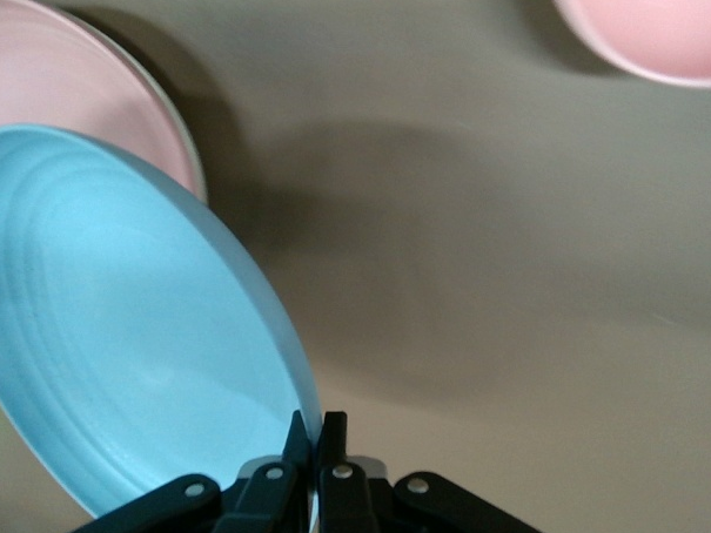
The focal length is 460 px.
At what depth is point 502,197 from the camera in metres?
0.27

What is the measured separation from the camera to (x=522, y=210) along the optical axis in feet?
0.87

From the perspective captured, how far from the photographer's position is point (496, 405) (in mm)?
335

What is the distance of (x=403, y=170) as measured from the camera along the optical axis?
0.27m

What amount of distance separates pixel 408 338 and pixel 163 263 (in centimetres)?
19.5

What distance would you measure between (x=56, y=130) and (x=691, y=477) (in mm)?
430

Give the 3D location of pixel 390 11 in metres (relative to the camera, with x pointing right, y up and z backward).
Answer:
(0.018, 0.132, -0.233)

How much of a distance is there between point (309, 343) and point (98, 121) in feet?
0.67

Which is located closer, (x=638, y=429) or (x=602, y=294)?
(x=602, y=294)

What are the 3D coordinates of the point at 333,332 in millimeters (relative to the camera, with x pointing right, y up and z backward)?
(-17, -49, -337)

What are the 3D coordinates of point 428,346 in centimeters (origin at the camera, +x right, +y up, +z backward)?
(5.2, -5.7, -32.5)

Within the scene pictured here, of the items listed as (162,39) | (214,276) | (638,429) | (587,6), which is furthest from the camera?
(638,429)

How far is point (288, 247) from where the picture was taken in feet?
1.02

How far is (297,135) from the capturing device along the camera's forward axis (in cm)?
27.4

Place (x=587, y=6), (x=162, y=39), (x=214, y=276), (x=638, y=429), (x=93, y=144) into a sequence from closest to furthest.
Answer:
(x=93, y=144) → (x=214, y=276) → (x=587, y=6) → (x=162, y=39) → (x=638, y=429)

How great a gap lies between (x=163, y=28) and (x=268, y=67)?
0.215 ft

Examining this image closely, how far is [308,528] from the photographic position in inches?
5.14

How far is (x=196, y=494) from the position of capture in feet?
0.35

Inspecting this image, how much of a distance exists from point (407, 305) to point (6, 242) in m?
0.23

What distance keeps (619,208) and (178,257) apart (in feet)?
0.76

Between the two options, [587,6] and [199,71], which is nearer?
[587,6]

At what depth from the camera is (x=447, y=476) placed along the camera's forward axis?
376 mm
